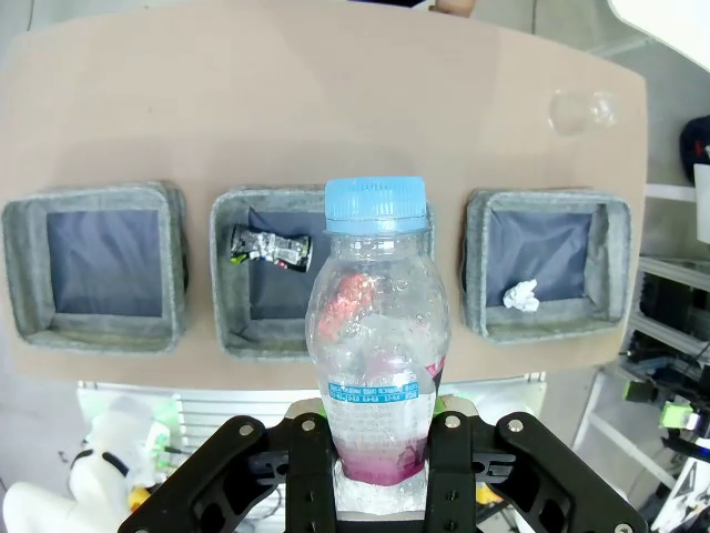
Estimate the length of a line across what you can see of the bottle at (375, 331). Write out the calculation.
Physical size ≈ 4.0 cm
Opposite edges: (306, 331), (449, 331)
Size in the image = 449 - 306 = 143 px
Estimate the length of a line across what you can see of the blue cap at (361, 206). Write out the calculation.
Physical size ≈ 2.8 cm
Opposite edges: (325, 208), (425, 203)
Size in the image = √((425 - 325)² + (208 - 203)²) = 100 px
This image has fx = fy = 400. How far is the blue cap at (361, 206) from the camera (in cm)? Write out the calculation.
Depth = focal length · physical size / size in the image = 400 · 2.8 / 100 = 11.2 cm
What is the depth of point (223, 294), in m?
0.521
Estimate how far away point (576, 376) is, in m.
1.824
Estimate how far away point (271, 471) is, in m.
0.106
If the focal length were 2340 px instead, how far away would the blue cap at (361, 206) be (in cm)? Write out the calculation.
Depth = focal length · physical size / size in the image = 2340 · 2.8 / 100 = 65.5 cm
